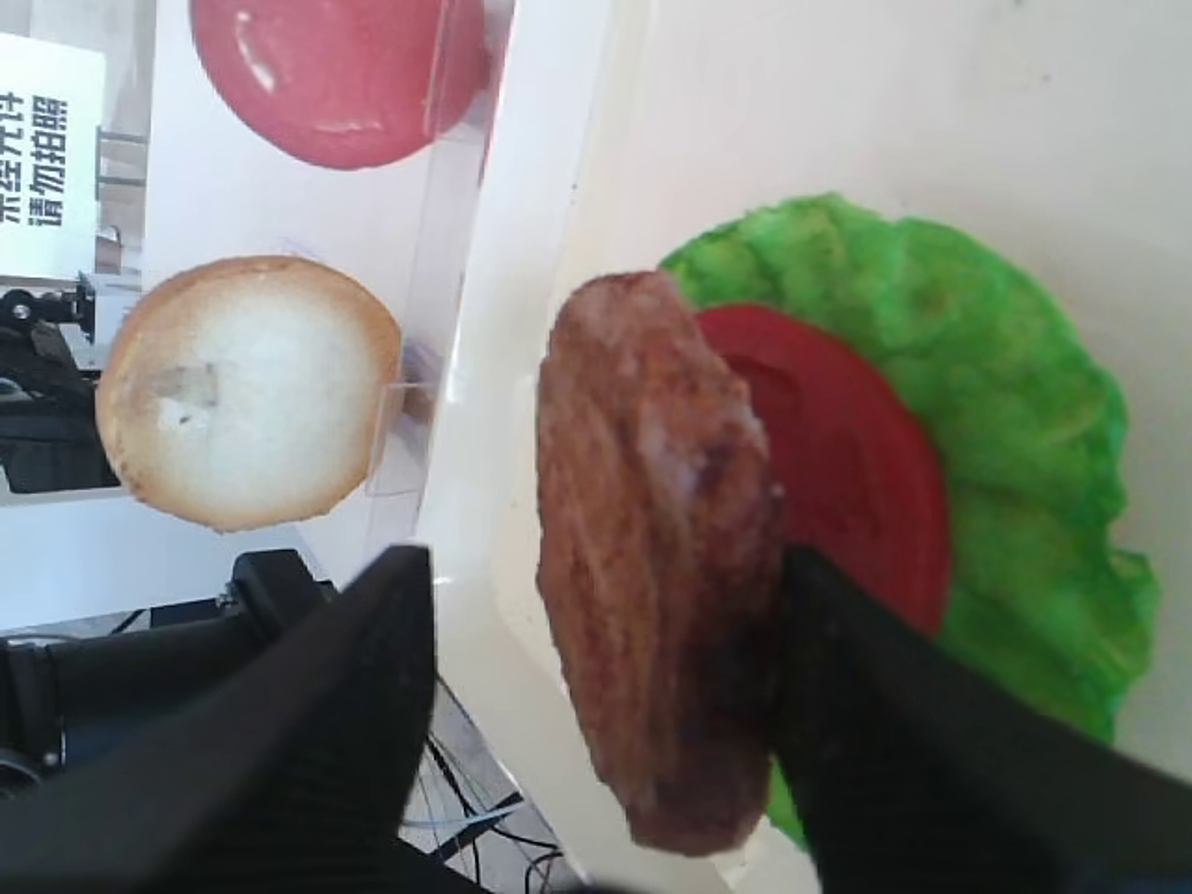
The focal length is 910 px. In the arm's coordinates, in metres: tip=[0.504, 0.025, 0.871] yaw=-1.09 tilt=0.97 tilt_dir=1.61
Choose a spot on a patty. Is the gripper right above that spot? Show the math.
Patty: pixel (652, 559)
Spot straight below the gripper: (615, 600)
Gap right in the picture ≈ 0.010 m
Gap up in the picture ≈ 0.007 m
Picture right, in the arm's axes = (cos(yaw), sin(yaw)) = (cos(-1.09), sin(-1.09)) = (0.462, -0.887)
Picture up, in the arm's axes = (-sin(yaw), cos(yaw)) = (0.887, 0.462)
Move = gap right · picture right + gap up · picture up = 0.010 · (0.462, -0.887) + 0.007 · (0.887, 0.462) = (0.011, -0.006) m
Goal = tip + move = (0.504, 0.025) + (0.011, -0.006) = (0.515, 0.019) m
Distance to move = √(0.011² + (-0.006)²) = 0.013 m
Lined up (within 0.02 m)? 0.013 < 0.02, so yes
